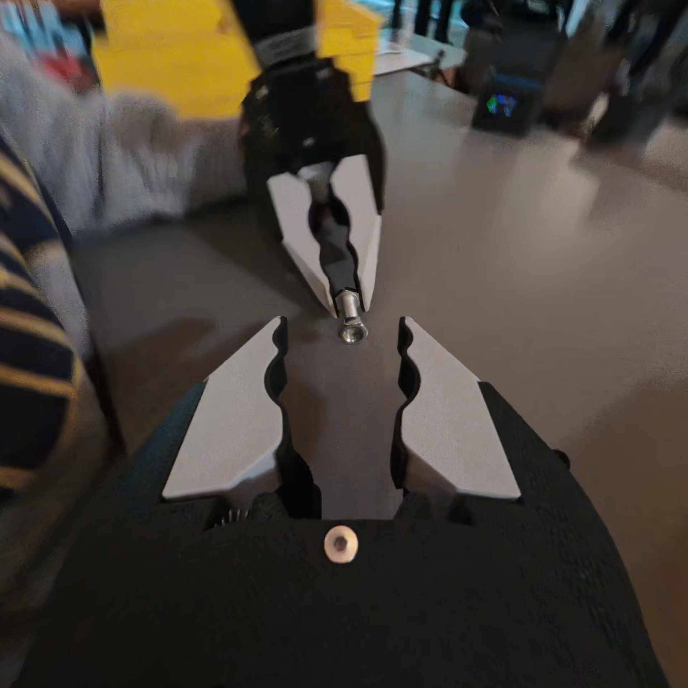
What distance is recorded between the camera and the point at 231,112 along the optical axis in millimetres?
320

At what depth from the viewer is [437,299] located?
0.23m

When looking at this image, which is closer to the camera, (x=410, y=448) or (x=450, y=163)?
(x=410, y=448)

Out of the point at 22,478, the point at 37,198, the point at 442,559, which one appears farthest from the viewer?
the point at 37,198

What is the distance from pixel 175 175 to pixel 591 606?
33.4cm

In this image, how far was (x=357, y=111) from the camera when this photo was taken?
0.19m

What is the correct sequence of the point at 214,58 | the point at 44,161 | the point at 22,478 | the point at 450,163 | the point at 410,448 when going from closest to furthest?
the point at 410,448, the point at 22,478, the point at 44,161, the point at 214,58, the point at 450,163

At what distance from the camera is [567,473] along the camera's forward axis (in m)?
0.07

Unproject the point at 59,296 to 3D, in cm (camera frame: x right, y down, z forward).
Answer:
(-19.0, -3.1, 19.3)

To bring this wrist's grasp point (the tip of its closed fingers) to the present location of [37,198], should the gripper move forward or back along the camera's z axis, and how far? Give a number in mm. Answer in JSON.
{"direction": "forward", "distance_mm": 36}

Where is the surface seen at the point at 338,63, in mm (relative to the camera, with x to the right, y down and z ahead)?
(-7, -311, 321)

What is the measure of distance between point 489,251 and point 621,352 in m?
0.13

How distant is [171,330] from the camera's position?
20.9 centimetres

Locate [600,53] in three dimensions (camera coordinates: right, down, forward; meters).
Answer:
(0.359, -0.407, 0.404)

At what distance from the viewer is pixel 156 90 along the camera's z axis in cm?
28.4

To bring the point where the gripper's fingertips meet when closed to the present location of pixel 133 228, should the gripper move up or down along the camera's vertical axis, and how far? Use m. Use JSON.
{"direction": "up", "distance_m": 0.095}

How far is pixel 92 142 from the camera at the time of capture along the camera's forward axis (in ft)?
0.76

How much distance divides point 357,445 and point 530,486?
11.5cm

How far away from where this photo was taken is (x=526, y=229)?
28.3 cm

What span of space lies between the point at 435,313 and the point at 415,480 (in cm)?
17.3

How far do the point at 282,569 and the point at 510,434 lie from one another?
6.1 cm

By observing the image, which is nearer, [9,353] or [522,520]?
[522,520]

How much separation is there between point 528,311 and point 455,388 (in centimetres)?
18.2

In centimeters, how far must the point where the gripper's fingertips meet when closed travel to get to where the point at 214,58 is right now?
31.8

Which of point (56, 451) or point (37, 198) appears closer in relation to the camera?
point (56, 451)

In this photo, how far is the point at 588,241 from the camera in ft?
0.90

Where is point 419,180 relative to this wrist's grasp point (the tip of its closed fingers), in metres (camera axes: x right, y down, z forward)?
(0.085, -0.171, 0.173)
